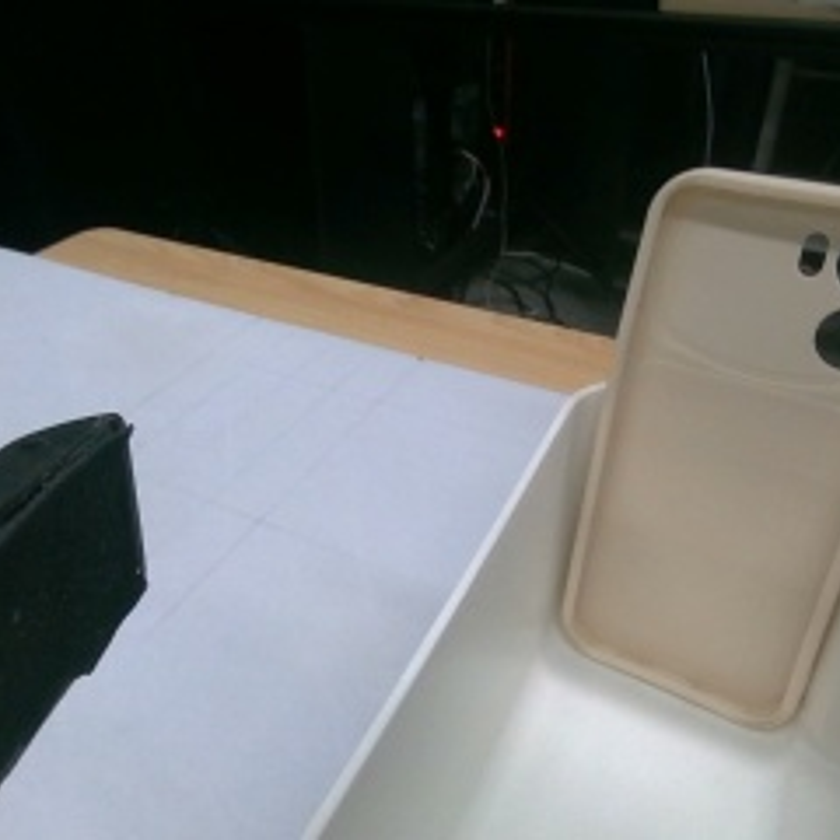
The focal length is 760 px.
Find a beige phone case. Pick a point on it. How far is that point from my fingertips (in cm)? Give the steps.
Where the fingertips would meet: pixel (505, 464), depth ≈ 11.2 cm
Beige phone case: pixel (754, 411), depth ≈ 23.1 cm
Ahead = object depth - fingertip depth = 23.1 - 11.2 = 11.9 cm
Right of the fingertips ≈ 8.5 cm
Down from the fingertips ≈ -0.9 cm
Distance = √(ahead² + right² + down²) = √(11.9² + 8.5² + (-0.9)²) = 14.7 cm
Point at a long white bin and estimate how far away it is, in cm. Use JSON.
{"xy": [526, 743], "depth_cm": 25.1}
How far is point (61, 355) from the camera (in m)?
0.466
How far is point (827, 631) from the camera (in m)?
0.233
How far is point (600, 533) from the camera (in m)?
0.265
